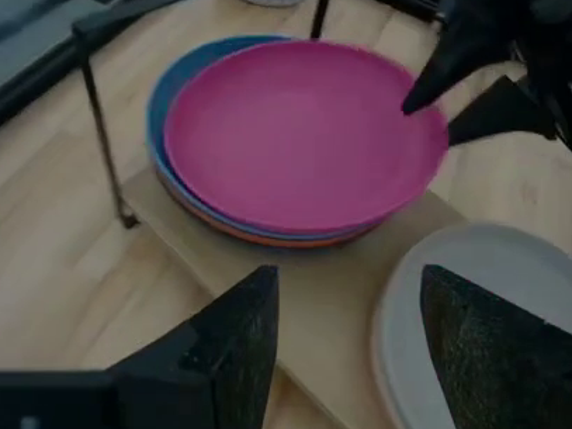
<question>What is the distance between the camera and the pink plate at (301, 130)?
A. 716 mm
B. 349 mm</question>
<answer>B. 349 mm</answer>
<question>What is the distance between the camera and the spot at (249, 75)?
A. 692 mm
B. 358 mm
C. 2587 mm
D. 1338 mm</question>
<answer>B. 358 mm</answer>
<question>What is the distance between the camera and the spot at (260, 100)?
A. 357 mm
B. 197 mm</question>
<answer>A. 357 mm</answer>
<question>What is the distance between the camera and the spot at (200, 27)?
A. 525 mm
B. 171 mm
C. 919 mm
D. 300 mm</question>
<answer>A. 525 mm</answer>
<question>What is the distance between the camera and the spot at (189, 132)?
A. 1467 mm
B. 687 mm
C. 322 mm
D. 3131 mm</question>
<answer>C. 322 mm</answer>
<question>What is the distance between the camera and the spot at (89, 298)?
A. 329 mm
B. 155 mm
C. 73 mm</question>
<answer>A. 329 mm</answer>
